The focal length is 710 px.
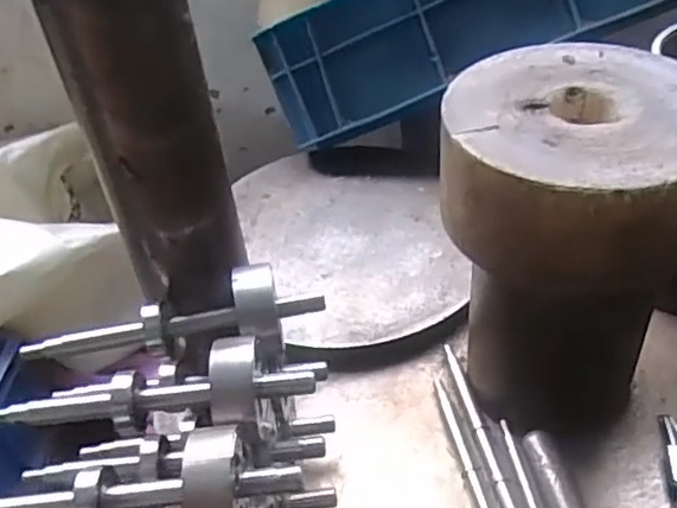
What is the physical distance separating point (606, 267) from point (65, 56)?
27.2 cm

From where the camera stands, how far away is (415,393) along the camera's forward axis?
503mm

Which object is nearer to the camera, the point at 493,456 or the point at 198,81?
the point at 198,81

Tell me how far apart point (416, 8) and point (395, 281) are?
242mm

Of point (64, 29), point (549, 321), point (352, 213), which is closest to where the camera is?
point (64, 29)

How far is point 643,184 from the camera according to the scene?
12.34 inches

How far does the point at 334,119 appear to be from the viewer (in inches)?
26.07

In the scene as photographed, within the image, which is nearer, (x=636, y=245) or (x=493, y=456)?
(x=636, y=245)

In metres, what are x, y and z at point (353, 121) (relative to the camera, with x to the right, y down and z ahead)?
(0.015, -0.123, 0.663)

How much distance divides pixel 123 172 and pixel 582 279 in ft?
0.77

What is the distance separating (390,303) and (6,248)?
1.488 feet

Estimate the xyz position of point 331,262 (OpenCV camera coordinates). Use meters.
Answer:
(-0.006, 0.007, 0.589)

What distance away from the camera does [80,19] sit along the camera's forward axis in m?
0.30

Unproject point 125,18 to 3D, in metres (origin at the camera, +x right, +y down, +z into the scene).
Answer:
(-0.088, -0.097, 0.299)

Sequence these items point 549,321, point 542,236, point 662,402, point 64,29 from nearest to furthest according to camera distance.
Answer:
point 64,29, point 542,236, point 549,321, point 662,402

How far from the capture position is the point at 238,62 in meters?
0.96

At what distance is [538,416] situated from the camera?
443 mm

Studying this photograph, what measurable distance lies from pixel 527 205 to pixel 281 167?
15.81 inches

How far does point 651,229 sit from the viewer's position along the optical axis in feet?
1.08

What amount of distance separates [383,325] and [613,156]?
243 mm

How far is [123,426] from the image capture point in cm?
34.7

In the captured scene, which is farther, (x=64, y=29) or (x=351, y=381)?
(x=351, y=381)

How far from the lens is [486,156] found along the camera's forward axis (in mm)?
340
